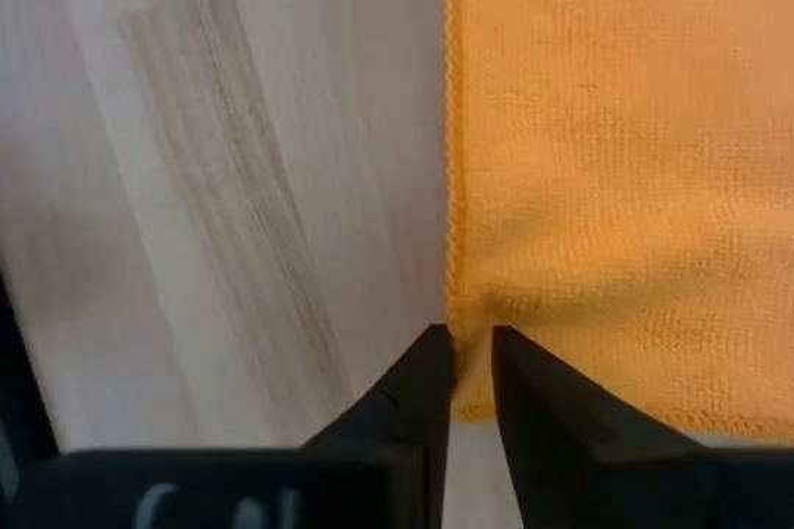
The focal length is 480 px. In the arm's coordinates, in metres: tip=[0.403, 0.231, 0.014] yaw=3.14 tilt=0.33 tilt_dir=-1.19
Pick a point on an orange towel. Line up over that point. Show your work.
Orange towel: at (678, 130)
Spot straight below the gripper: (483, 334)
Error right in the image ≈ 0.046 m
Error up in the image ≈ 0.051 m
Image right, in the arm's axes = (cos(yaw), sin(yaw)) = (cos(3.14), sin(3.14)) = (-1.000, 0.002)
Image up, in the arm's axes = (-sin(yaw), cos(yaw)) = (-0.002, -1.000)
Move = error right * image right + error up * image up = 0.046 * (-1.000, 0.002) + 0.051 * (-0.002, -1.000) = (-0.046, -0.051) m
Goal = tip + move = (0.403, 0.231) + (-0.046, -0.051) = (0.357, 0.180) m
Length of the move = sqrt((-0.046)^2 + (-0.051)^2) = 0.069 m
Lined up before moving (within 0.02 m)? 0.069 >= 0.02, so no
